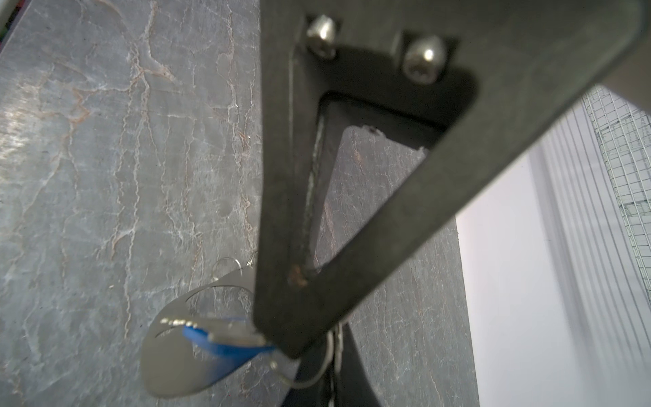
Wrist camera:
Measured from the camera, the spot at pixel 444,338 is 43 centimetres away.
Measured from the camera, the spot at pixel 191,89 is 22 centimetres away.
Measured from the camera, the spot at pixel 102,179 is 17 centimetres away.
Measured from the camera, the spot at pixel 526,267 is 49 centimetres away.
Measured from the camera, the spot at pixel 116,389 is 15 centimetres away.
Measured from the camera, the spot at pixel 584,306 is 42 centimetres away.
